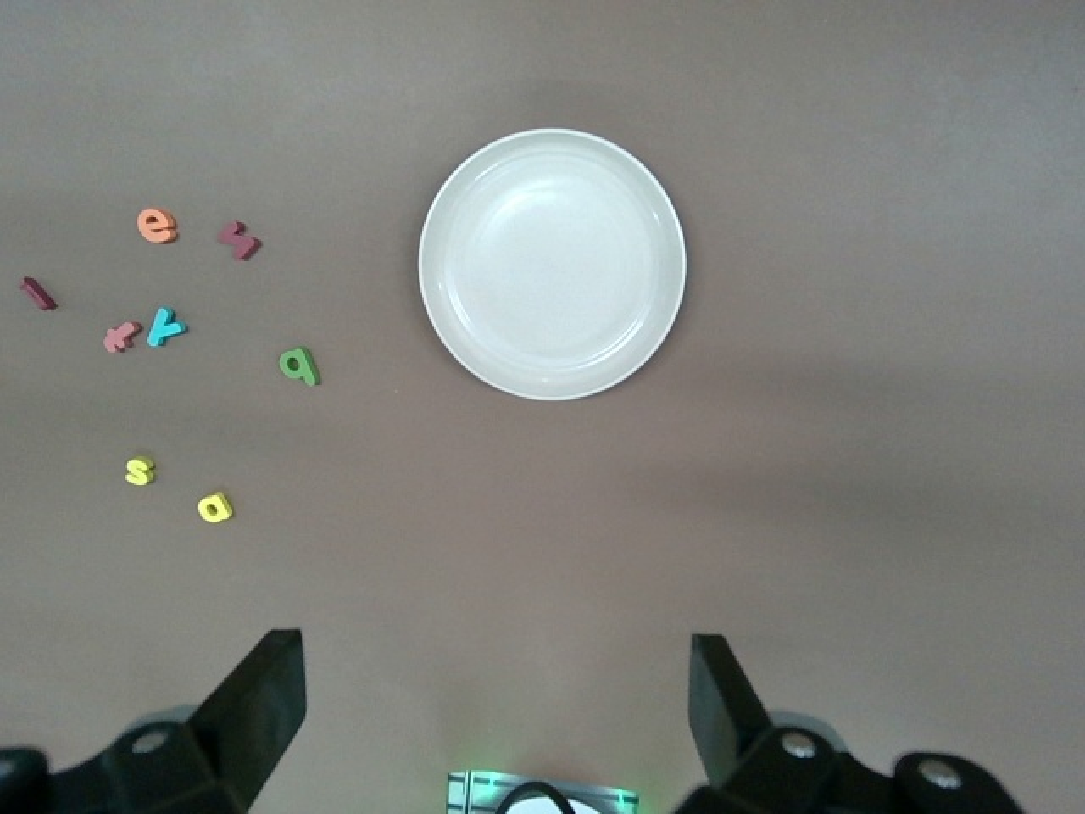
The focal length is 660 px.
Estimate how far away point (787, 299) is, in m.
0.507
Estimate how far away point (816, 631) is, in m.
0.593
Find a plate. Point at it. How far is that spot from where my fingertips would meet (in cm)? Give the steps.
Where the fingertips would meet: at (503, 648), depth ≈ 16.4 cm
Plate: at (551, 263), depth ≈ 50.6 cm
Ahead = object depth - fingertip depth = 50.6 - 16.4 = 34.2 cm
Right of the fingertips ≈ 1.5 cm
Down from the fingertips ≈ -17.2 cm
Total distance = sqrt(ahead^2 + right^2 + down^2) = sqrt(34.2^2 + 1.5^2 + (-17.2)^2) = 38.3 cm
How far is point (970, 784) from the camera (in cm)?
9.3
